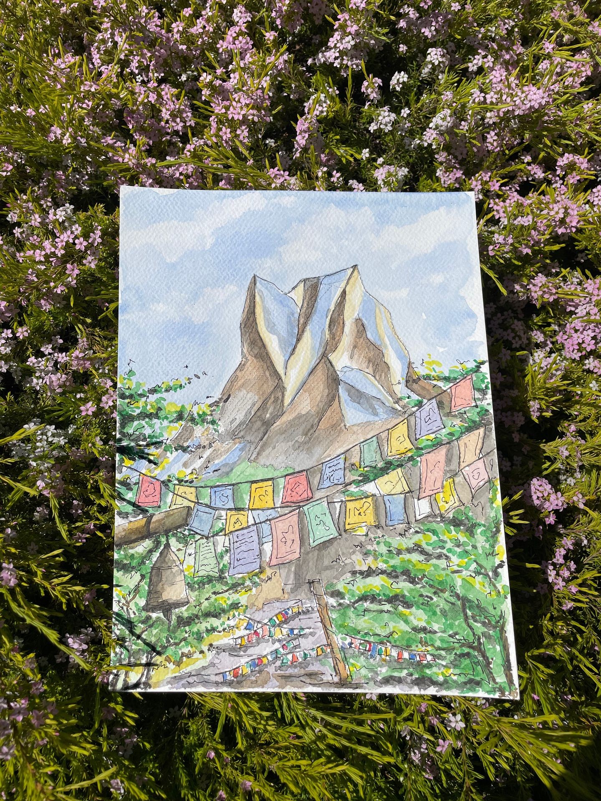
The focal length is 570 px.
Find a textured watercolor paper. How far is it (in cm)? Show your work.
Pixel: (307, 447)
Edges: (279, 195), (331, 691)
Span in pixels = √((331 − 279)² + (691 − 195)²) = 499 px
Real span ≈ 30.0 cm
Depth = focal length × real span / span in pixels = 570 × 30.0 / 499 = 34.3 cm
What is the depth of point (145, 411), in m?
0.340
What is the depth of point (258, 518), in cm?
33.6
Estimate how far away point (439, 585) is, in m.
0.331
